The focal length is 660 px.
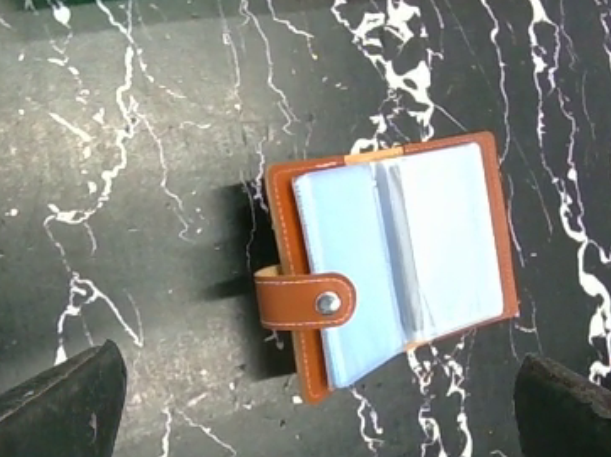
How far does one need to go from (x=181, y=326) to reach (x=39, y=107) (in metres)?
0.106

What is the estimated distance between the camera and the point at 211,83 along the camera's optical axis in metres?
0.299

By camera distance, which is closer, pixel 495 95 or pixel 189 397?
pixel 189 397

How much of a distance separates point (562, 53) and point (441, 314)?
0.591ft

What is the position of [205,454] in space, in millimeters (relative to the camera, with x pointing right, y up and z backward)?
(-45, -103, -293)

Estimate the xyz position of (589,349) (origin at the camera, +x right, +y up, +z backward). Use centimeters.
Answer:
(17.9, -7.6, -40.4)

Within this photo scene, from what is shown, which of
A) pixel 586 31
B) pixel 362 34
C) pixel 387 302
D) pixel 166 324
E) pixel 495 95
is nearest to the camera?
pixel 166 324

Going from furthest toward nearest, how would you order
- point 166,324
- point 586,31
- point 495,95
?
point 586,31 > point 495,95 > point 166,324

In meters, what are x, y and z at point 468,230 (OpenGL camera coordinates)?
(0.086, -0.001, -0.347)

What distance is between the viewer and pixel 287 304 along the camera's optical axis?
0.836ft

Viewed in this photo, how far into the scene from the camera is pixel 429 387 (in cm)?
34.9

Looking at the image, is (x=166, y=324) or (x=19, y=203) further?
(x=166, y=324)

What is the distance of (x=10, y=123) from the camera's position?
26.3cm

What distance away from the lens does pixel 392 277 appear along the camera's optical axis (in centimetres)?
32.3

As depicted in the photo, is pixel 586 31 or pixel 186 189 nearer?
pixel 186 189

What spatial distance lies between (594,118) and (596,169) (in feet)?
0.102

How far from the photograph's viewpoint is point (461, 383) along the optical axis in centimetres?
35.8

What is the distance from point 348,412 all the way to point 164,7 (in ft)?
0.678

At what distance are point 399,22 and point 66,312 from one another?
0.703ft

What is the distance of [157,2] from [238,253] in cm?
11.3

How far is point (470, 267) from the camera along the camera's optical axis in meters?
0.347

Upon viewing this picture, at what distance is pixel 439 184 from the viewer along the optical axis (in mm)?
338

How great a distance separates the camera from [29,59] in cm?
26.7
